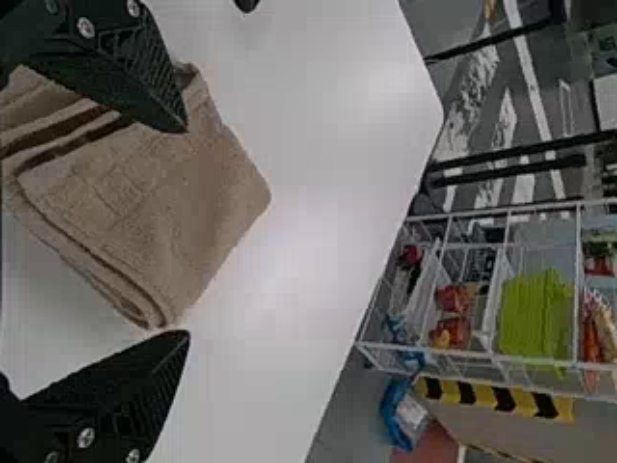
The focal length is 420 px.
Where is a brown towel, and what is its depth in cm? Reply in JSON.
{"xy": [141, 199], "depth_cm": 32.4}
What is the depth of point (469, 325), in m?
1.824
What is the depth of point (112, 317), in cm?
33.2
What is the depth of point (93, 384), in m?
0.138
